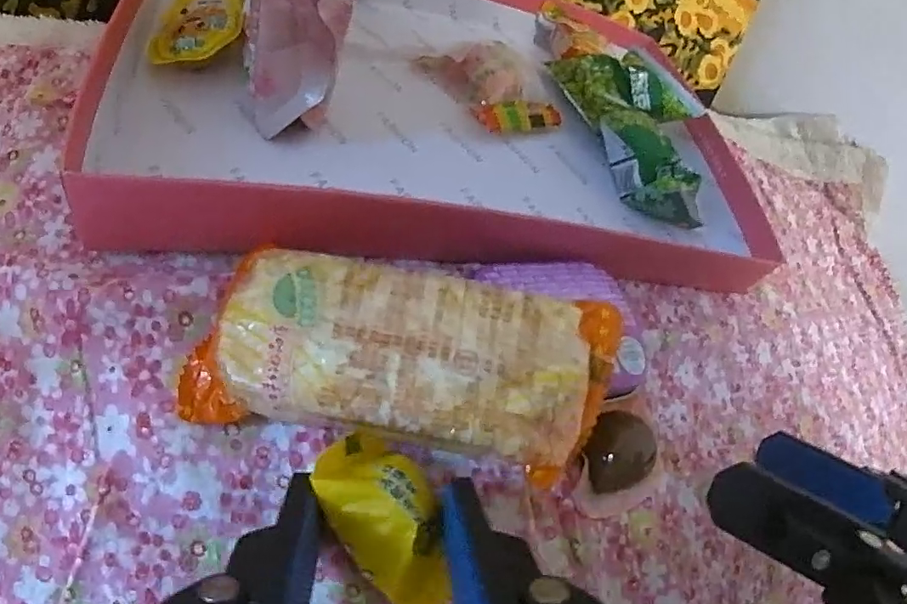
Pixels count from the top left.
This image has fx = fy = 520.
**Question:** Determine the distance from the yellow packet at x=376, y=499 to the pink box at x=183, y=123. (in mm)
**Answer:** 136

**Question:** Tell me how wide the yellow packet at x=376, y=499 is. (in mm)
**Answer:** 23

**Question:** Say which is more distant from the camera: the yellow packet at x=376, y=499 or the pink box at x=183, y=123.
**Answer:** pink box

